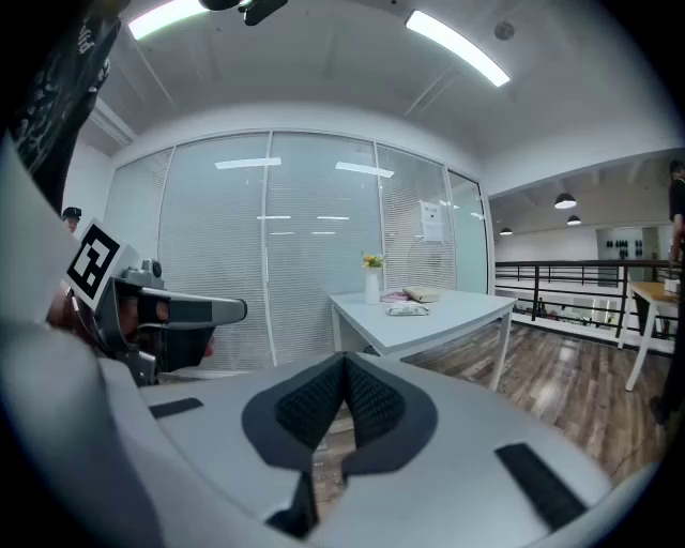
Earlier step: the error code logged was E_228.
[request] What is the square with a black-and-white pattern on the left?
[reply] A printed fiducial marker
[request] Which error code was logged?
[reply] The error code logged was E_228.
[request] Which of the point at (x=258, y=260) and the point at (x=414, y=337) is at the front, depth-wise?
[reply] the point at (x=414, y=337)
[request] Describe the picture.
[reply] A wide-angle view past a gripper shows a white table with a flower vase and a few small items, in front of frosted glass panels, with a railing and wood-look floor to the right.
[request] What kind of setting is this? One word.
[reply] Office
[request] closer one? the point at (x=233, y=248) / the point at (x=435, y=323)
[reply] the point at (x=435, y=323)
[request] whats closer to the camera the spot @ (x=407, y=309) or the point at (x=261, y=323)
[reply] the spot @ (x=407, y=309)
